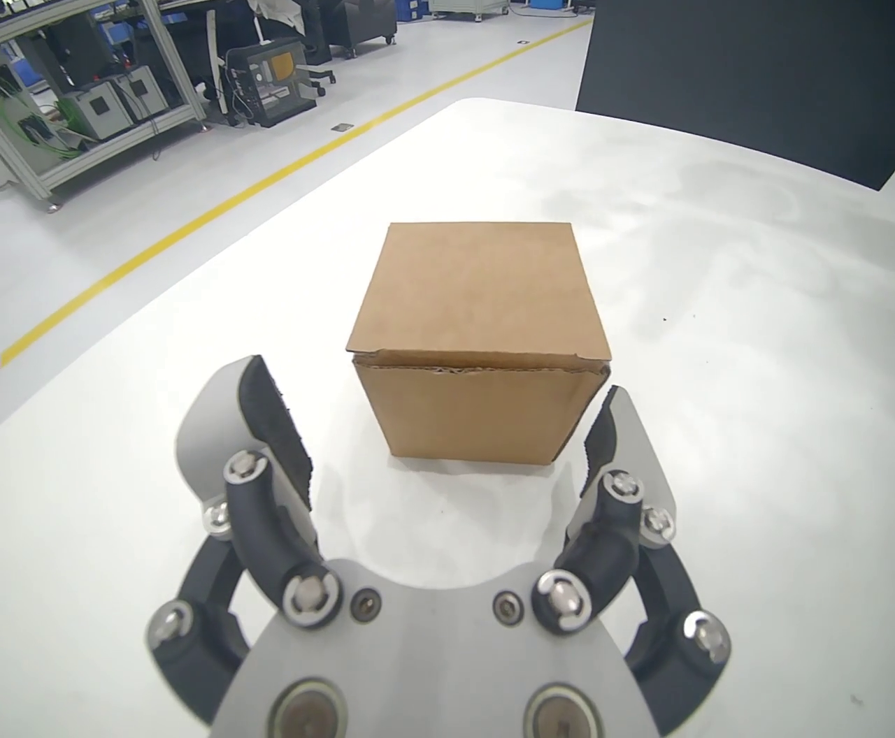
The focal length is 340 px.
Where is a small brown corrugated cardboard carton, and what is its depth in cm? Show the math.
Pixel: (477, 342)
Opposite edges: (348, 343), (607, 343)
Size in the image = 607 − 348 = 259 px
Real size ≈ 8.3 cm
Distance = focal length × real size ÷ size in the image = 340 × 8.3 ÷ 259 = 10.9 cm
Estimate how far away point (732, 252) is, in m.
0.253
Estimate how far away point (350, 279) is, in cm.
26.0
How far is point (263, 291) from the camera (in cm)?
25.7
